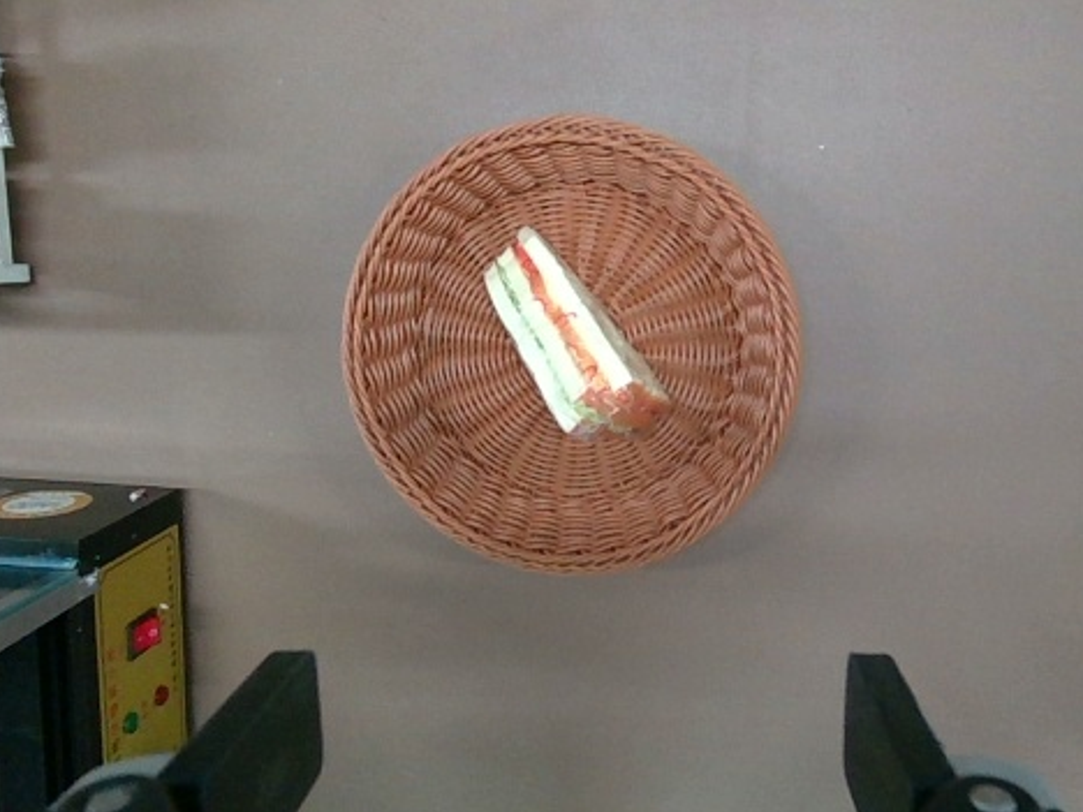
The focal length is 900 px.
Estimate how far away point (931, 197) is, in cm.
60.3
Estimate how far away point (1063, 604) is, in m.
0.646
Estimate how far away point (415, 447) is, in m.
0.602
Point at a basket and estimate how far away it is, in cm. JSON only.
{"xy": [454, 403], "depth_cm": 62.0}
